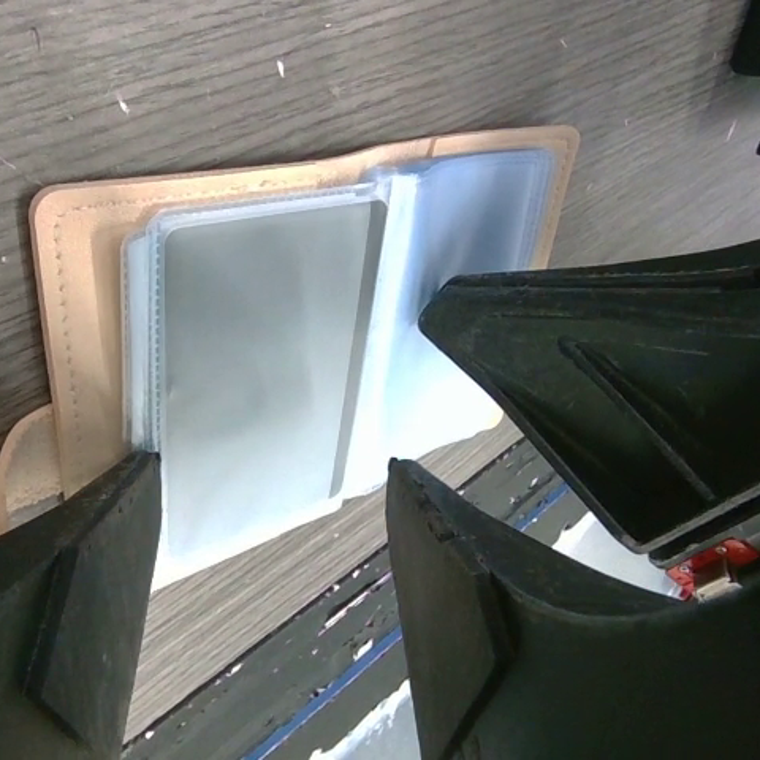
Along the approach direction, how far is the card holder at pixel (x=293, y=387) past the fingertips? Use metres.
0.027 m
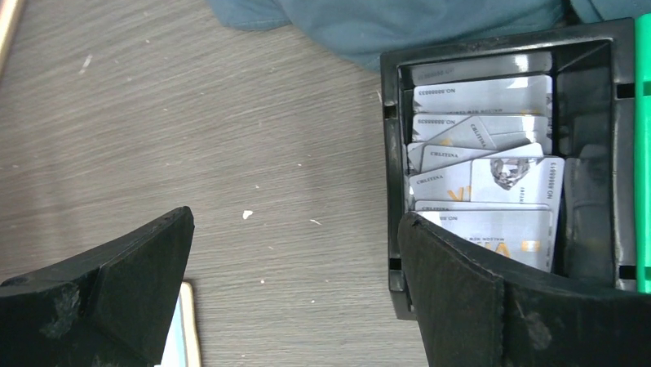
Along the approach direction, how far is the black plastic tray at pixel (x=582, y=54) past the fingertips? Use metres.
0.090 m
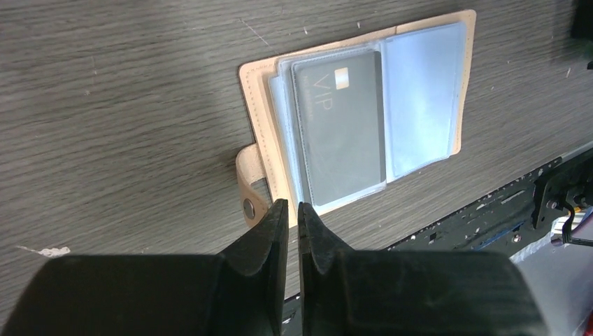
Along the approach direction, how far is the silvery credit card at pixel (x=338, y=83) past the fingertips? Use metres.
0.065 m
